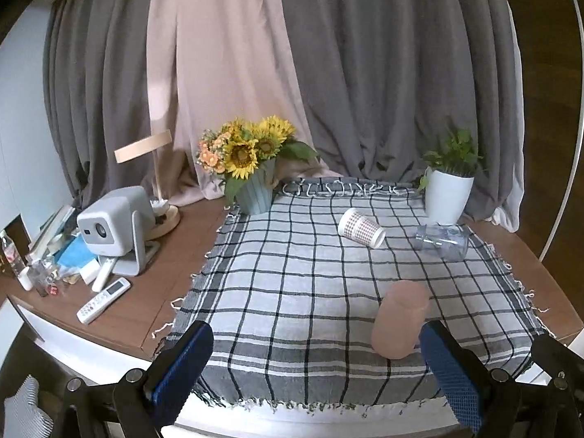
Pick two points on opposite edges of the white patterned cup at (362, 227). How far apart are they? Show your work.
True size: about 6.2 cm
Opposite edges: (356, 242), (367, 217)
Apparent size = sqrt((367 - 356)^2 + (242 - 217)^2) = 27 px
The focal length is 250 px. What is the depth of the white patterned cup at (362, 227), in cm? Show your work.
Distance = focal length * true size / apparent size = 250 * 6.2 / 27 = 57.4 cm
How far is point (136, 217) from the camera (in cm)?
46.3
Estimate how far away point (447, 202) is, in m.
0.614
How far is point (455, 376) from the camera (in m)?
0.071
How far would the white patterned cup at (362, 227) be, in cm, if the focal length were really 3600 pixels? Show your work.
Distance = focal length * true size / apparent size = 3600 * 6.2 / 27 = 826.7 cm
